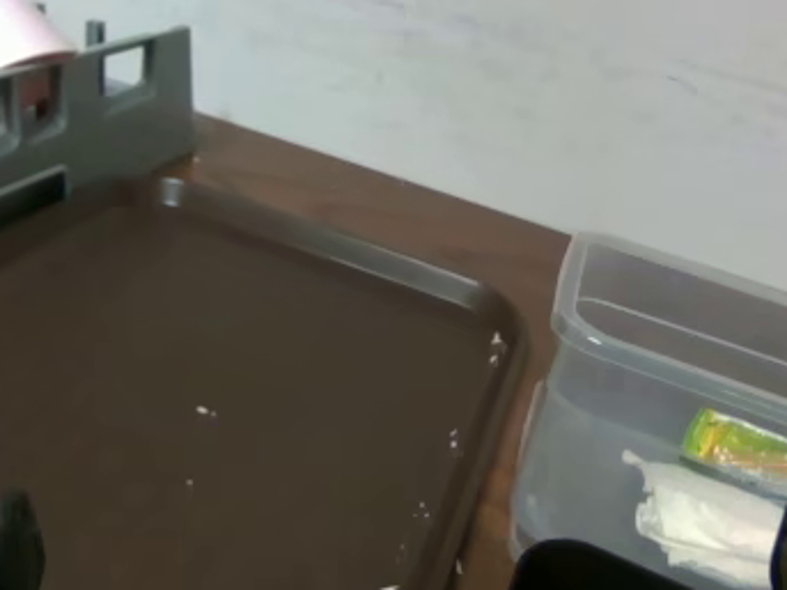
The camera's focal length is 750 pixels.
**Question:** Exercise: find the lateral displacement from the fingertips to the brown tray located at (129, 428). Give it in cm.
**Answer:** 12.0cm to the left

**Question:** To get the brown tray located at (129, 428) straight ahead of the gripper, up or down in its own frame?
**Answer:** down

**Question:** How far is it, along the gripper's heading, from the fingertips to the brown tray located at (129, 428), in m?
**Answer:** 0.200m

